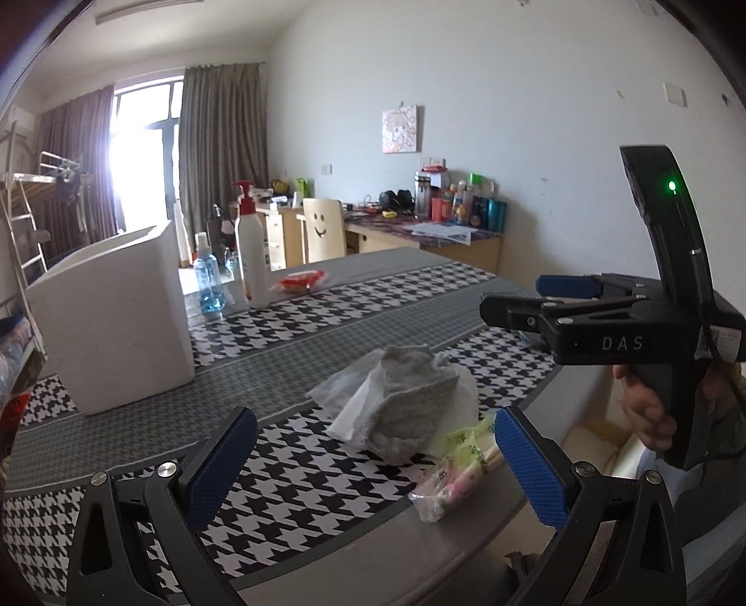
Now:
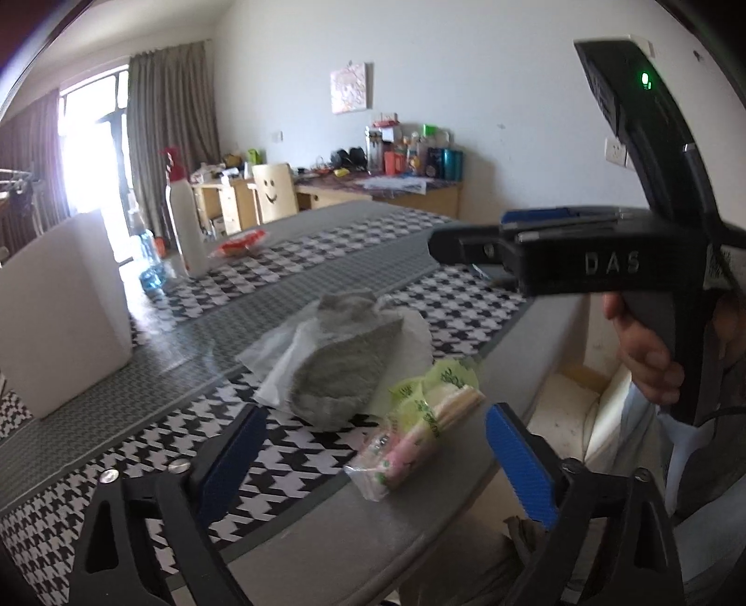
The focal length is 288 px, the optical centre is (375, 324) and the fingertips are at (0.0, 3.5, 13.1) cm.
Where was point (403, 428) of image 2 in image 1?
[457, 466]
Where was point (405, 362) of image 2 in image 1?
[457, 413]
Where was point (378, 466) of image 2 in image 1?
[438, 494]
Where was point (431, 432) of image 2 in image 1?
[481, 470]
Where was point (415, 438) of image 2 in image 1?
[469, 474]
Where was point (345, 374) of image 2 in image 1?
[410, 419]
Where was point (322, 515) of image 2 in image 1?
[384, 533]
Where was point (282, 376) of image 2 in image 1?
[359, 417]
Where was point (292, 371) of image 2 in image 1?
[368, 414]
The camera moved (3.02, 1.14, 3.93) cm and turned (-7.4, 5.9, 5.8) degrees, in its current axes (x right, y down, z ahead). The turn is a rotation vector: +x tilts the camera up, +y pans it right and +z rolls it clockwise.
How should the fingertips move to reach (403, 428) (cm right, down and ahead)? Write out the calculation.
Same point in image 1: (457, 466)
Lens distortion: too large to triangulate
Depth by eye ≈ 14.3 cm
Right of the camera ≈ 1.5 cm
Down from the camera ≈ 5.4 cm
Offset = (right, down, depth) − fingertips = (1.5, 5.4, 14.3) − (0.0, 3.5, 13.1) = (1.5, 1.9, 1.2) cm
If I closed now, would that point be between the fingertips? no
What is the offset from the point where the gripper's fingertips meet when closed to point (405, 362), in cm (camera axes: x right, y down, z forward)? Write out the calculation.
Same point in image 1: (457, 413)
Lens distortion: too large to triangulate
Depth by eye ≈ 20.7 cm
Right of the camera = (x − centre x) × depth ÷ focal length = (405 − 375) × 20.7 ÷ 288 = 2.2 cm
Down from the camera = (y − centre y) × depth ÷ focal length = (362 − 324) × 20.7 ÷ 288 = 2.7 cm
Offset = (right, down, depth) − fingertips = (2.2, 2.7, 20.7) − (0.0, 3.5, 13.1) = (2.2, -0.8, 7.6) cm
If I closed now, would that point be between the fingertips? no
